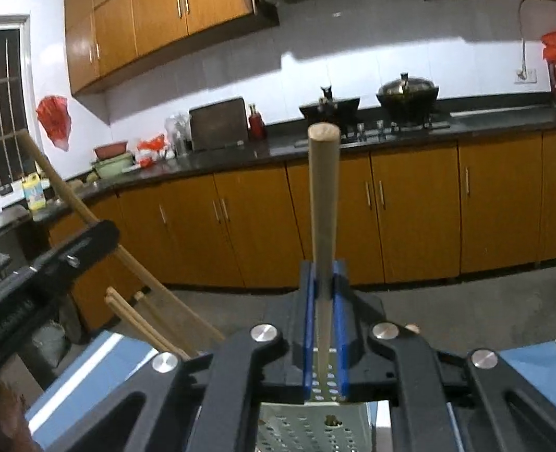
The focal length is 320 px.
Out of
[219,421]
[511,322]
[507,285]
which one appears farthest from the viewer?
[507,285]

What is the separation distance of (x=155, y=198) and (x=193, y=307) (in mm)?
676

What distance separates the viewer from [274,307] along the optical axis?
9.9 cm

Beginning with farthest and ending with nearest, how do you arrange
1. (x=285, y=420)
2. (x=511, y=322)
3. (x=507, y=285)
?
(x=507, y=285), (x=511, y=322), (x=285, y=420)

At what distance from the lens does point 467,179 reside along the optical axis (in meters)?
1.196

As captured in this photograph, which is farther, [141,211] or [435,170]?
[141,211]

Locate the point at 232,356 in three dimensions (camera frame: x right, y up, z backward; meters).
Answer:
(-0.012, -0.032, -0.074)

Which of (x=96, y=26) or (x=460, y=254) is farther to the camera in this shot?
(x=96, y=26)

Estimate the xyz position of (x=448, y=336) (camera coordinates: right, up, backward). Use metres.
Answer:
(0.687, -0.480, -1.141)

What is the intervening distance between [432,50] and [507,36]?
50.4 cm

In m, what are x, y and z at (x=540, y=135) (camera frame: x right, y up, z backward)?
(1.123, 0.364, -0.998)

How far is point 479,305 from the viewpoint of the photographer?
123.2cm

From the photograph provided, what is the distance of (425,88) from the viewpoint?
126.3 cm

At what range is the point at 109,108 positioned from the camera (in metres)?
2.374

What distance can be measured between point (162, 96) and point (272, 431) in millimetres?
2371

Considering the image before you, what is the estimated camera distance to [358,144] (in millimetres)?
1292

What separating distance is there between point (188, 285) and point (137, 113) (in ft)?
4.608

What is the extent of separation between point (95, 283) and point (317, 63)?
186.8cm

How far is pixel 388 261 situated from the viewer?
1.481 m

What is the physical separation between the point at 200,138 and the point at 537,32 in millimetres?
2323

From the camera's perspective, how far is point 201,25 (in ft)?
4.859

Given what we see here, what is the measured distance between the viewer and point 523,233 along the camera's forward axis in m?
1.194
